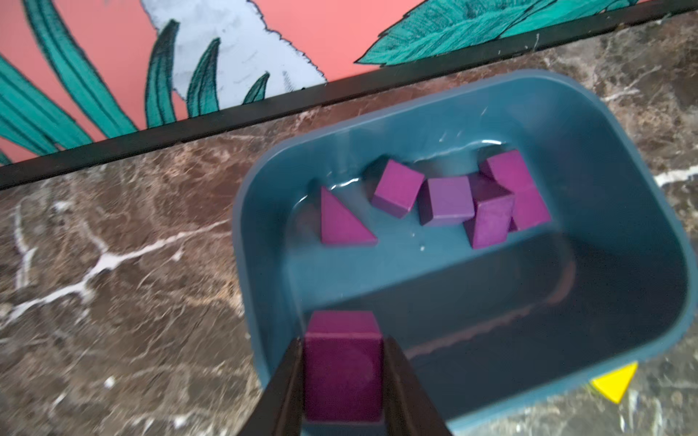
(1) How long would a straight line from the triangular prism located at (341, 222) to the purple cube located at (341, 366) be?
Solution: approx. 10.1 centimeters
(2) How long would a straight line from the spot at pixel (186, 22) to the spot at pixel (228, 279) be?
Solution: approx. 18.5 centimeters
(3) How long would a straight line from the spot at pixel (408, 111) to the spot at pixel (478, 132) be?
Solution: approx. 8.9 centimeters
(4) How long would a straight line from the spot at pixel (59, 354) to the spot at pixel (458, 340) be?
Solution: approx. 30.1 centimeters
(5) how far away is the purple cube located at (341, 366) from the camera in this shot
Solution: approx. 8.3 centimeters
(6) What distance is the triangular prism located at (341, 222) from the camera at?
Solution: approx. 17.5 centimeters
